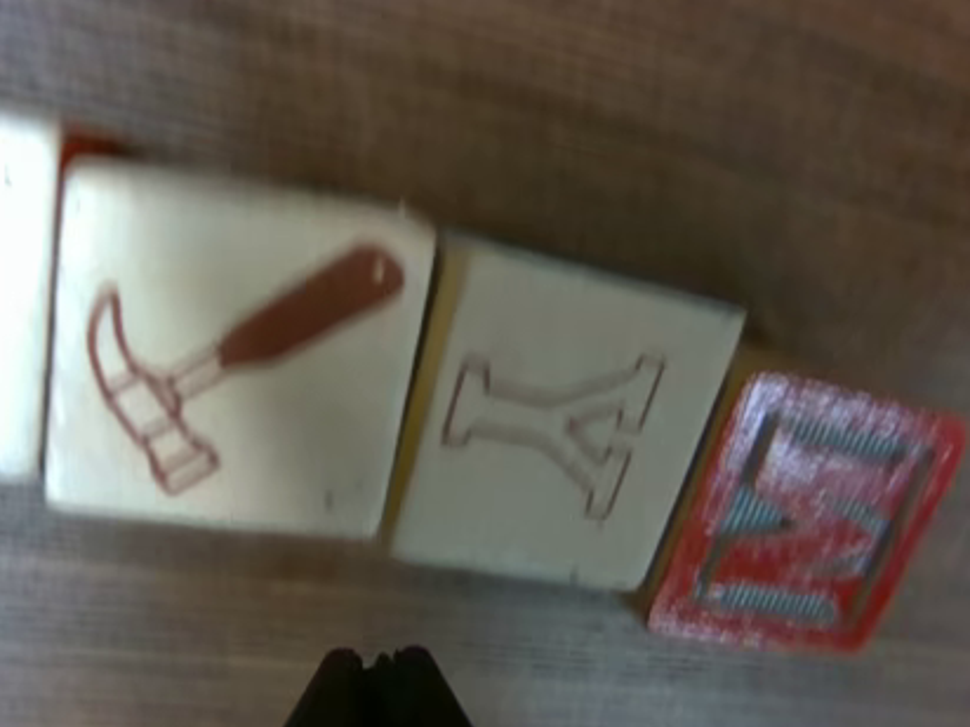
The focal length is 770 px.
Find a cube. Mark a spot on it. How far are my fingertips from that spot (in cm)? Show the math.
Where the fingertips would meet: pixel (374, 688), depth ≈ 9.5 cm
Cube: pixel (573, 368), depth ≈ 7.2 cm
Ahead = object depth - fingertip depth = 7.2 - 9.5 = -2.3 cm
Right of the fingertips ≈ 1.9 cm
Down from the fingertips ≈ -3.8 cm
Straight-line distance = sqrt(ahead^2 + right^2 + down^2) = sqrt((-2.3)^2 + 1.9^2 + (-3.8)^2) = 4.8 cm
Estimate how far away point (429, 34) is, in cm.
8.8
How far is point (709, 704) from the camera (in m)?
0.13
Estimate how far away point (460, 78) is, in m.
0.09
